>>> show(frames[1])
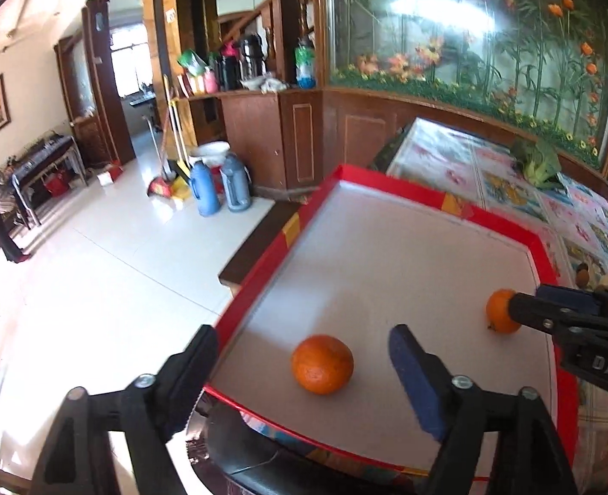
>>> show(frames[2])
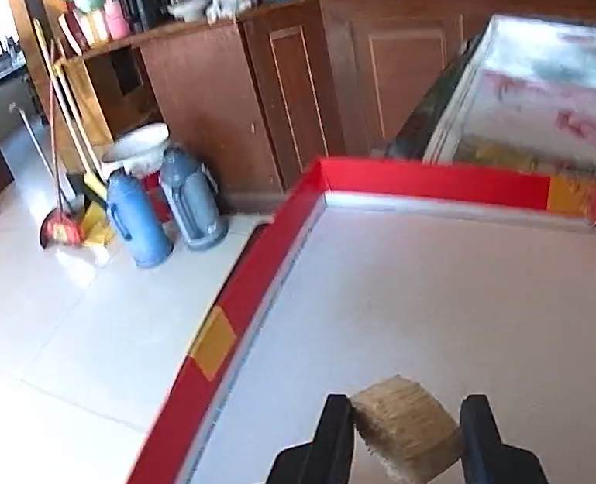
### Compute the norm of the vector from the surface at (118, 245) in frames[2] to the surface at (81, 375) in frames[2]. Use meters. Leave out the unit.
0.635

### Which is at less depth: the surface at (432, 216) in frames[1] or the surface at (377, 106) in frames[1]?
surface at (432, 216) in frames[1]

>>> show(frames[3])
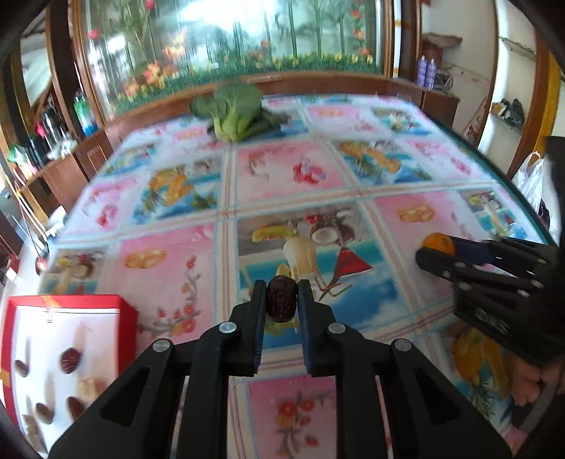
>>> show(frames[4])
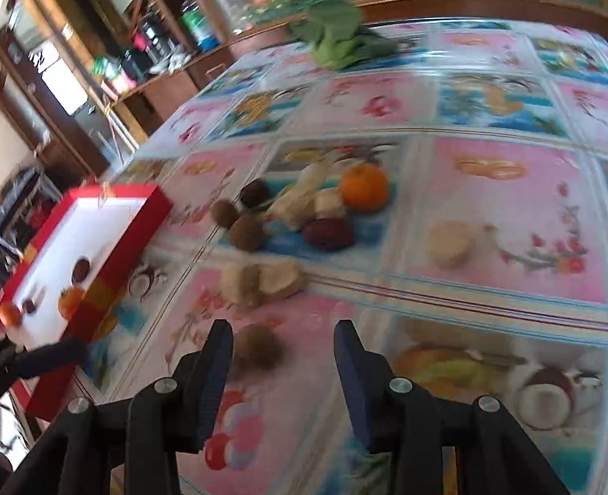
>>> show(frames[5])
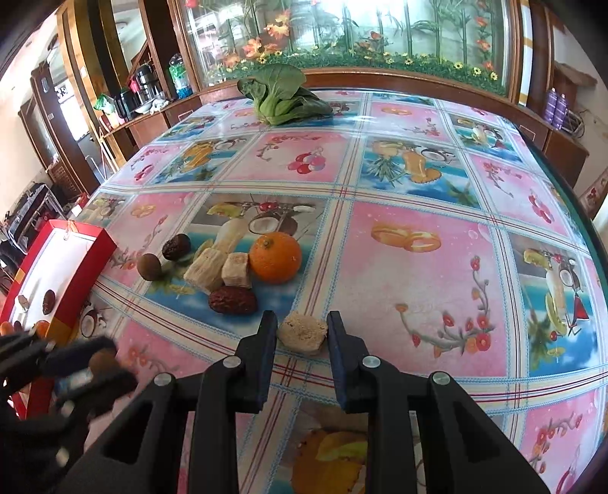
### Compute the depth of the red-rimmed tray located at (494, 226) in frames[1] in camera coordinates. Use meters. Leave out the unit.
0.240

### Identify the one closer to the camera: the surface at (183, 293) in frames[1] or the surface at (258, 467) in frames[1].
surface at (258, 467) in frames[1]

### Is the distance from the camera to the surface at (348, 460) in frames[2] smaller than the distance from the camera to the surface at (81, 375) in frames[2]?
Yes

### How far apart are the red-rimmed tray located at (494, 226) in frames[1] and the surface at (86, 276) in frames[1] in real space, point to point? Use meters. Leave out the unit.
1.881

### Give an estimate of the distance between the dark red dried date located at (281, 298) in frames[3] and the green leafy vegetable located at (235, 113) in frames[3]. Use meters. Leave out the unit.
0.291

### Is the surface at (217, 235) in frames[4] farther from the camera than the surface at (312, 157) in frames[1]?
No

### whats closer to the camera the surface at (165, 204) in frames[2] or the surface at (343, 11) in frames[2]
surface at (343, 11) in frames[2]

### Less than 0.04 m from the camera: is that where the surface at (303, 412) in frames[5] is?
No

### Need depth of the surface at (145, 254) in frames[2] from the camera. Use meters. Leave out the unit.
1.579

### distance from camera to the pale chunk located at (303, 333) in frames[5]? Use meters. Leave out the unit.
0.111

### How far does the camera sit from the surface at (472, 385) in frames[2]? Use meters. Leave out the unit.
0.158

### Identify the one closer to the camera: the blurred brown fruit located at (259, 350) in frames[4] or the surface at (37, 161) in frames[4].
blurred brown fruit located at (259, 350) in frames[4]

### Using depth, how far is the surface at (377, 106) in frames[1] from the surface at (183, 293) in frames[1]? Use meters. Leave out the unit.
1.335

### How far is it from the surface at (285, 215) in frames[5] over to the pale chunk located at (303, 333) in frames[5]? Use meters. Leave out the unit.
0.103

